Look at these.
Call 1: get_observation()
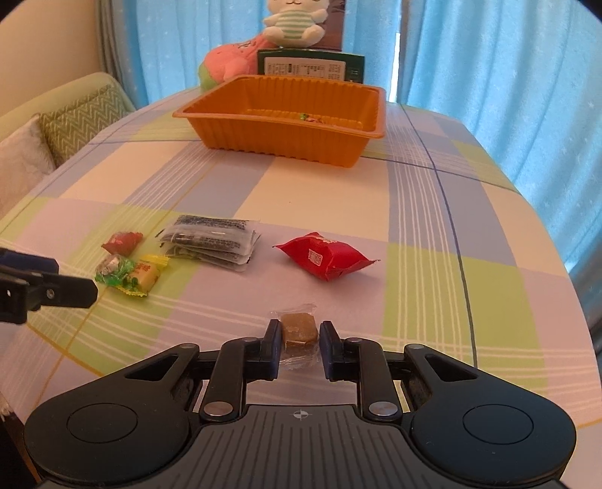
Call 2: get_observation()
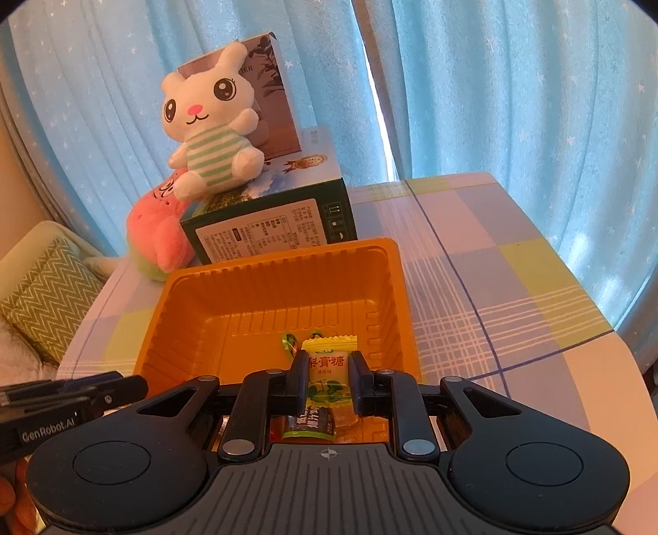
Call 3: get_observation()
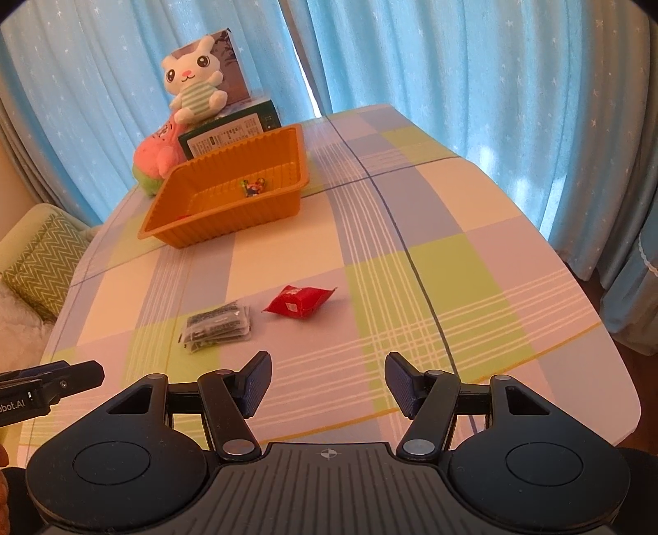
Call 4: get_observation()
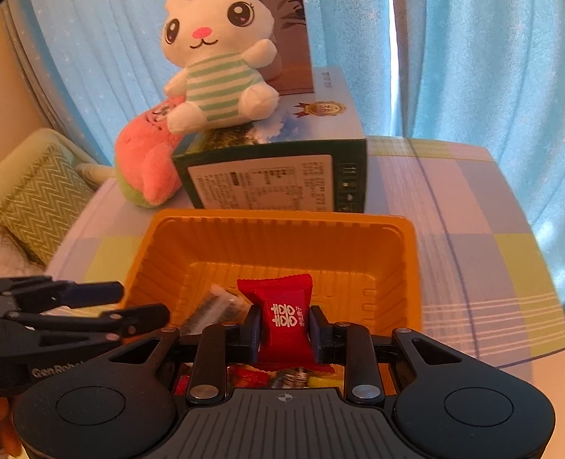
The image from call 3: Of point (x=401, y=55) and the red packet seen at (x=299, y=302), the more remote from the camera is point (x=401, y=55).
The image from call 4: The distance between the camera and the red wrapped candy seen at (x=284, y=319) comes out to 12.5 cm.
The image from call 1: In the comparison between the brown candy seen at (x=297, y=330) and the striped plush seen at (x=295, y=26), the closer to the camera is the brown candy.
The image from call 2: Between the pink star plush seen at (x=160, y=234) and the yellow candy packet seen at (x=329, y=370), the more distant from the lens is the pink star plush.
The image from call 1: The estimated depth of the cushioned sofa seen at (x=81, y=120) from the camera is 78.2 cm.
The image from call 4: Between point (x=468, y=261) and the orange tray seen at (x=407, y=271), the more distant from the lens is point (x=468, y=261).
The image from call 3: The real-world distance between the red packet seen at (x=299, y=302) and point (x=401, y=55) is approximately 75.2 cm.
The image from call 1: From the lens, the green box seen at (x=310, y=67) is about 43.1 cm away.
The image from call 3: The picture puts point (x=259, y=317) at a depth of 32.3 cm.
